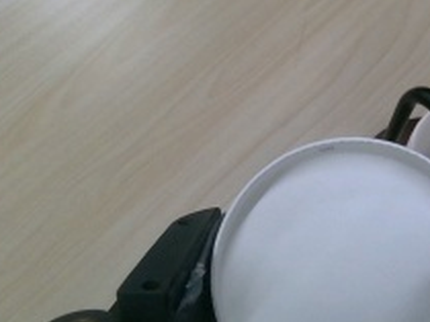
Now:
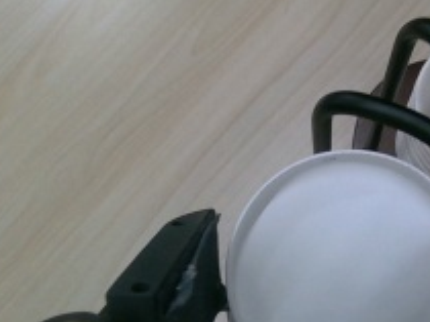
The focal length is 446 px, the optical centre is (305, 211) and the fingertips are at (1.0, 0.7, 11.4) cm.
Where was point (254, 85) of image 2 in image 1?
[264, 127]
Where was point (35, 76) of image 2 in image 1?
[62, 105]
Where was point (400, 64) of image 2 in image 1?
[400, 122]
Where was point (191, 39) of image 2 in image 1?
[209, 83]
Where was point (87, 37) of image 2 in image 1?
[113, 74]
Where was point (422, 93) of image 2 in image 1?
[417, 145]
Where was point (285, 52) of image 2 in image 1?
[293, 101]
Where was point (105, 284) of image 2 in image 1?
[115, 285]
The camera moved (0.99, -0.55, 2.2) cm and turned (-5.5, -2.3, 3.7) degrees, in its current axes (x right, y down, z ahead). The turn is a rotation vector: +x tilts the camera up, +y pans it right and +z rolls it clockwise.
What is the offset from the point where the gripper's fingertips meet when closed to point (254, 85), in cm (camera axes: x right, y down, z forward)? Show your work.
In image 1: (264, 127)
Lens distortion: small, but the point shifts too little to triangulate reliably
Depth ≈ 26.3 cm
Right of the camera = (x − centre x) × depth / focal length = (254 − 305) × 26.3 / 446 = -3.0 cm
Down from the camera = (y − centre y) × depth / focal length = (85 − 211) × 26.3 / 446 = -7.4 cm
Offset = (right, down, depth) − fingertips = (-3.0, -7.4, 26.3) − (1.0, 0.7, 11.4) = (-4.0, -8.1, 14.9) cm
Between the fingers? no
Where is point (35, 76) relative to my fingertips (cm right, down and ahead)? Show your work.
In image 1: (62, 105)
Lens distortion: small
Corrected for the turn = (62, 105) rotated by (5.5, 2.3, -3.7) degrees = (71, 77)
Shift in x = 71 − 35 = 36 px
Pixels from centre = 71 − 305 = -234 px
Depth = (focal length × move right − pixels from centre × move ahead) / shift = (446 × 0.99 − (-234) × 2.2) / 36 = (441.54 − (-514.8)) / 36 = 956.34 / 36 = 26.6 cm
Right of the camera ≈ -16.3 cm
Down from the camera ≈ -8.1 cm
Offset = (right, down, depth) − fingertips = (-16.3, -8.1, 26.6) − (1.0, 0.7, 11.4) = (-17.3, -8.8, 15.2) cm
Between the fingers? no
